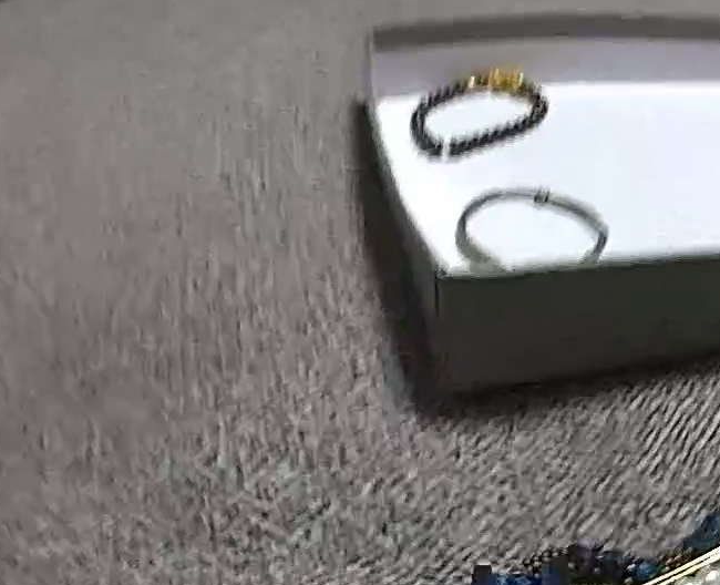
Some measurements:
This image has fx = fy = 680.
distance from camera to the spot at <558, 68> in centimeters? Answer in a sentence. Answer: It's about 29.6 cm away.
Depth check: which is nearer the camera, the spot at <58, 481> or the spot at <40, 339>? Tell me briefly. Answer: The spot at <58, 481>, I think.
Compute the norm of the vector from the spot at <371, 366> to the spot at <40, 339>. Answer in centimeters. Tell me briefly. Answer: Roughly 10.2 cm.
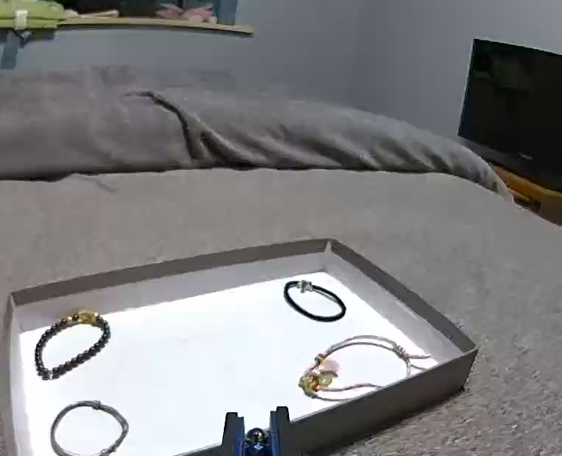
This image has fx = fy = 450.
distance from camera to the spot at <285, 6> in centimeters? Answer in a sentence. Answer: It's about 234.1 cm away.
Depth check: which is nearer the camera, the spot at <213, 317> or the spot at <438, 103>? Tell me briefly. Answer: The spot at <213, 317>, I think.
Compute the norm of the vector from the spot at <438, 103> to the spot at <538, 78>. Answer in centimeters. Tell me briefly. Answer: Roughly 69.9 cm.
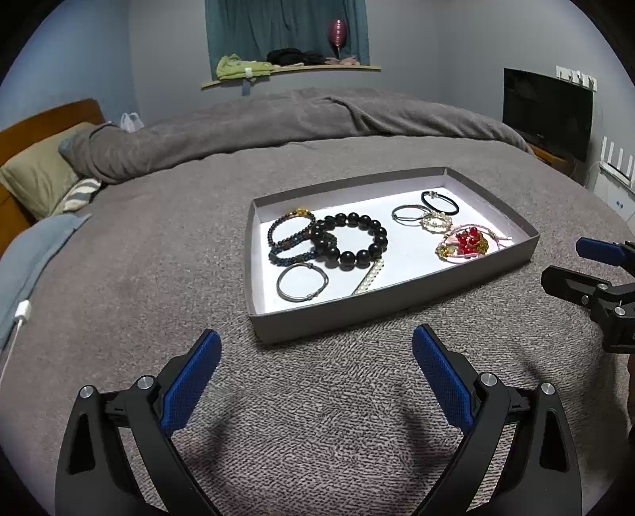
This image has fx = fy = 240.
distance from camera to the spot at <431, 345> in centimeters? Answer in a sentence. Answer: It's about 8.9 cm away.
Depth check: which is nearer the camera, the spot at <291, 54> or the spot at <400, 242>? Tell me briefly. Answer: The spot at <400, 242>, I think.
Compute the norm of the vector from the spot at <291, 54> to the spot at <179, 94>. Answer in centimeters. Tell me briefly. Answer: Roughly 105.6 cm.
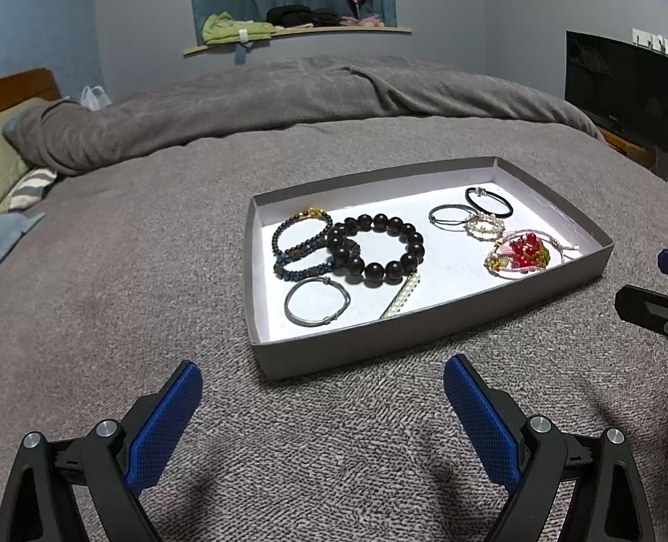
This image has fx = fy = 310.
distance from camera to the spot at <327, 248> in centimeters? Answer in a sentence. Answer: It's about 26.8 cm away.
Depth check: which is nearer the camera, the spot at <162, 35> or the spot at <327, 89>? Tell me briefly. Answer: The spot at <327, 89>, I think.
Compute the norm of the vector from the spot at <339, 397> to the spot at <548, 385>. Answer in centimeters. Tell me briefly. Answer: Roughly 12.4 cm.
